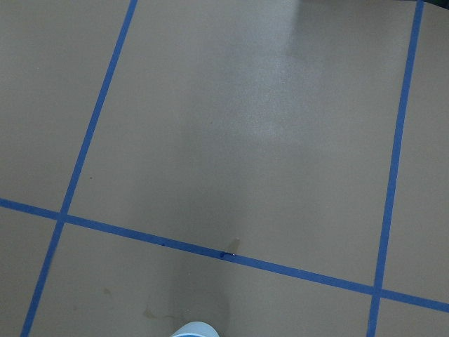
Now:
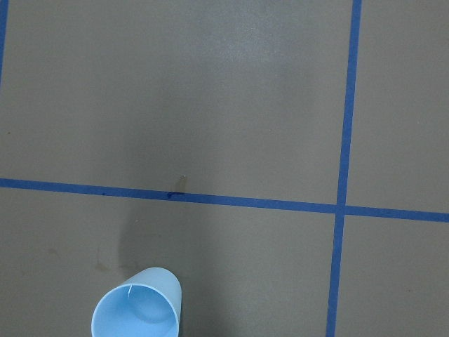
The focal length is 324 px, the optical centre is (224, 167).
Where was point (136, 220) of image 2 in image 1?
[188, 274]
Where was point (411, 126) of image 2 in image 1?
[444, 223]
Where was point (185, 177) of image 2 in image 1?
[238, 240]
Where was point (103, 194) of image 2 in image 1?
[163, 244]
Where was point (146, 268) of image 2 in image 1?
[191, 322]
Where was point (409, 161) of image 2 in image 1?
[441, 255]
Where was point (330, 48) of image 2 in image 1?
[376, 147]
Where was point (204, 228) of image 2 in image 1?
[249, 291]
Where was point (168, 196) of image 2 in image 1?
[221, 256]
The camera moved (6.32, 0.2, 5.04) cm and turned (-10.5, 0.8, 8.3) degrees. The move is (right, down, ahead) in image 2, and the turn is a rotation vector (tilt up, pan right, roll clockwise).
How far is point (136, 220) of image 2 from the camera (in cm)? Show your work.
Same point in image 1: (188, 274)
Lens distortion: small
Without the rotation = (188, 274) rotated by (10.5, -0.8, -8.3) degrees = (196, 216)
Shift in x = 196 - 136 = 60 px
Pixels from centre = 196 - 224 = -28 px
Depth = (focal length × move right - pixels from centre × move ahead) / shift = (324 × 6.32 - (-28) × 5.04) / 60 = (2047.68 - (-141.12)) / 60 = 2188.8 / 60 = 36.5 cm
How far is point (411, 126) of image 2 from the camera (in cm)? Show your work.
Same point in image 1: (444, 223)
Lens distortion: small
Without the rotation = (444, 223) rotated by (10.5, -0.8, -8.3) degrees = (438, 132)
Shift in x = 438 - 411 = 27 px
Pixels from centre = 438 - 224 = 214 px
Depth = (focal length × move right - pixels from centre × move ahead) / shift = (324 × 6.32 - 214 × 5.04) / 27 = (2047.68 - 1078.56) / 27 = 969.12 / 27 = 35.9 cm
